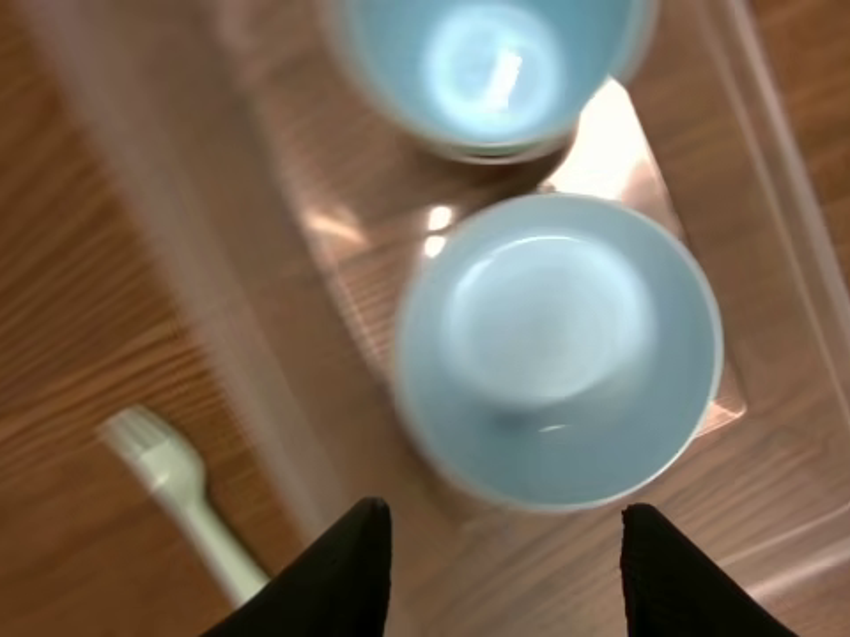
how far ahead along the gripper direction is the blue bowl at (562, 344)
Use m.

The blue bowl at (562, 344): 0.151 m.

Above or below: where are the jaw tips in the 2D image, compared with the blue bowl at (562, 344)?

The jaw tips appear below the blue bowl at (562, 344) in the 2D image.

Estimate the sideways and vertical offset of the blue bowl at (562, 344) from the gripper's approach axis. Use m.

You'd move 0.023 m right and 0.048 m down.

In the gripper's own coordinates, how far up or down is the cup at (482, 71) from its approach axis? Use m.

Go 0.061 m up.

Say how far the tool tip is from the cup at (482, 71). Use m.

It's 0.176 m.

